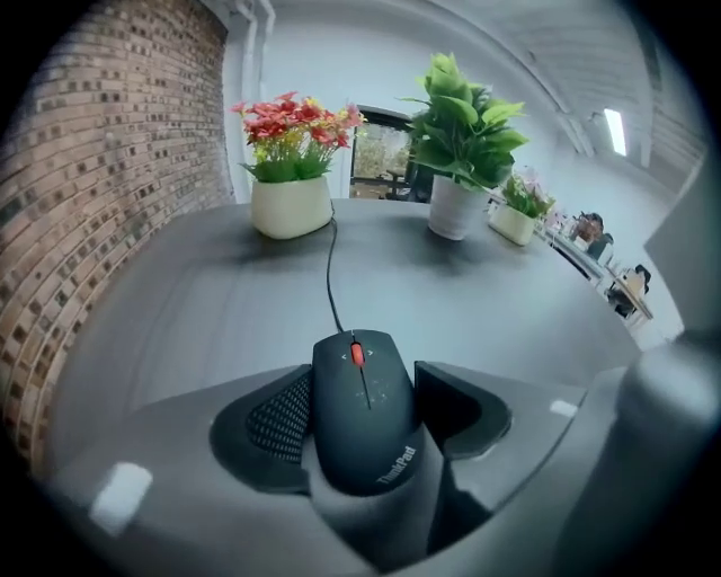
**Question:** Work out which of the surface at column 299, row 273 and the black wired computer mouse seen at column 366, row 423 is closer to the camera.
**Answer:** Comparing the surface at column 299, row 273 and the black wired computer mouse seen at column 366, row 423, the smaller distance from the camera belongs to the black wired computer mouse seen at column 366, row 423.

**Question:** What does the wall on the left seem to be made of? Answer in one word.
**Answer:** brick

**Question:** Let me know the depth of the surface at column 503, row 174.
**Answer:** In camera coordinates, the surface at column 503, row 174 has a depth of 20.4 cm.

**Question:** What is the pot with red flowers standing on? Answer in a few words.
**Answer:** a grey table

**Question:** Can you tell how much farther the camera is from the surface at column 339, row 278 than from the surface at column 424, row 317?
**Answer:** The depth of the surface at column 339, row 278 exceeds that of the surface at column 424, row 317 by 2.8 cm.

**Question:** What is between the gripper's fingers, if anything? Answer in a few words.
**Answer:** a black computer mouse

